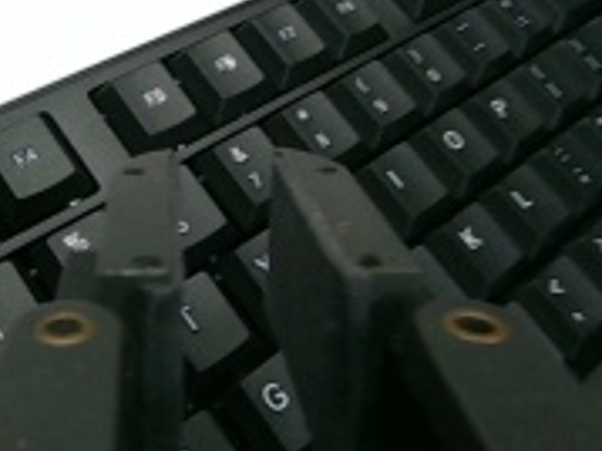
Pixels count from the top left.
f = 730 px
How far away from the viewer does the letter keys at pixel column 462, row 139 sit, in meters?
About 0.168 m

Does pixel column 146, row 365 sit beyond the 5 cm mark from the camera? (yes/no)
Yes

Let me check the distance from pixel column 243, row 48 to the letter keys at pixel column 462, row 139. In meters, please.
About 0.052 m

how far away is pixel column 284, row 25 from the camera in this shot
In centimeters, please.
About 16.1 cm

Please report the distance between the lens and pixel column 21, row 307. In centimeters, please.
About 11.3 cm

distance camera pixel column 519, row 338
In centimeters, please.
About 7.4 cm

